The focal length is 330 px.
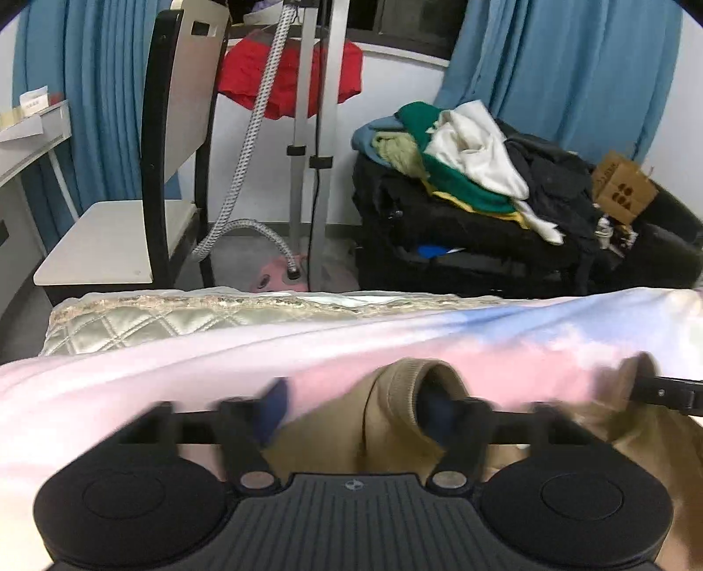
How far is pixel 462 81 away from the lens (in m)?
0.93

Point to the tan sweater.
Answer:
(352, 435)

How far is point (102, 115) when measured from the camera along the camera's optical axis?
2.598 ft

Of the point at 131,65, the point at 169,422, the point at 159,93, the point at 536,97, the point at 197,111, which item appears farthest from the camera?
the point at 536,97

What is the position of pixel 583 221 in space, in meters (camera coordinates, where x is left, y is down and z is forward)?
(-0.664, -0.235, 0.736)

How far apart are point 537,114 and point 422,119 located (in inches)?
24.92

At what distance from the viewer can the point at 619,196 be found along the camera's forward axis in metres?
0.98

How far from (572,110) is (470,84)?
523 mm

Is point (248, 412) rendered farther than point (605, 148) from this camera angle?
No

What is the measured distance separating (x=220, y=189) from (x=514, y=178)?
1011 millimetres

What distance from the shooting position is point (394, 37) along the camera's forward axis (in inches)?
33.91

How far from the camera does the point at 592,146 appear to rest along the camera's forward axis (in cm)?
105.7

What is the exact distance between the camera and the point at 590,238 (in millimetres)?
753

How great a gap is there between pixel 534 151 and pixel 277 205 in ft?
2.99

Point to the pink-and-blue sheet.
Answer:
[483,338]

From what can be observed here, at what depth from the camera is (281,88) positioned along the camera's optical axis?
65.5 centimetres

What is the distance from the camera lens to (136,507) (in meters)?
0.04

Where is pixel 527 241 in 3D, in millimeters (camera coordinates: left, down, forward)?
(-467, -163, 760)

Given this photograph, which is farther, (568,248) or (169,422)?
(568,248)
